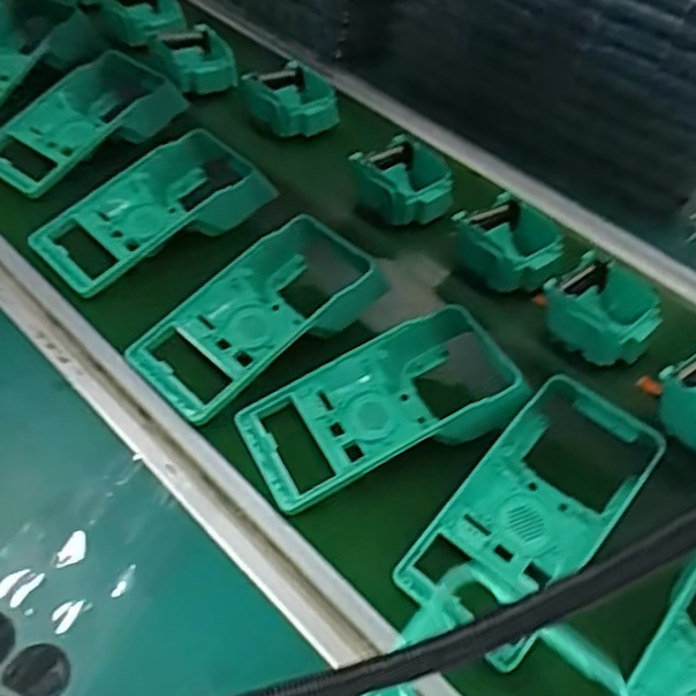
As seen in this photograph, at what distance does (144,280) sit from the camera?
1.883 ft

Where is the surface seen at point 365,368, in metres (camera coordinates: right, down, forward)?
(0.012, 0.014, 0.497)

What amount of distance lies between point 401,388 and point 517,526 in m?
0.126

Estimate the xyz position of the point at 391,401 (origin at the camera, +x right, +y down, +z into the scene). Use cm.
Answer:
(3.0, 3.7, 50.6)

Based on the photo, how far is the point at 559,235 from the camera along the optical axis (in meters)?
0.611

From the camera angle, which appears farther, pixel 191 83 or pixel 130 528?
pixel 191 83

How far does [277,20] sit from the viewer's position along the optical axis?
860mm

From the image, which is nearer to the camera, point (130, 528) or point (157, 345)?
point (130, 528)

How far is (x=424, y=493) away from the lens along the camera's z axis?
1.625ft

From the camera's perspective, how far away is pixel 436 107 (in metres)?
0.815

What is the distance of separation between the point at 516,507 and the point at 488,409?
6.2 cm

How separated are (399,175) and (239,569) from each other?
404mm

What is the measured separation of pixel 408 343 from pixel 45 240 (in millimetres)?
300

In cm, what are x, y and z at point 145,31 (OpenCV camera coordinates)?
(-22.4, -35.1, 82.2)

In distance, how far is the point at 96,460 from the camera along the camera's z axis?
0.456m

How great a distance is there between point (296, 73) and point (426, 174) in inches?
7.67

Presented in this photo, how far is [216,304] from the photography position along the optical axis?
53.8 centimetres

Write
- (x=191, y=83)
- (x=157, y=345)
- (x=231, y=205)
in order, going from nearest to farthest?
(x=157, y=345), (x=231, y=205), (x=191, y=83)

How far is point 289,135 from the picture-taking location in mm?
720

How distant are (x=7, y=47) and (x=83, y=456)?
0.588m

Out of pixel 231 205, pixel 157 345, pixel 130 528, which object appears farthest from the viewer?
pixel 231 205

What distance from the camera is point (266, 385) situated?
497mm

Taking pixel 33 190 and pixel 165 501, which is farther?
pixel 33 190
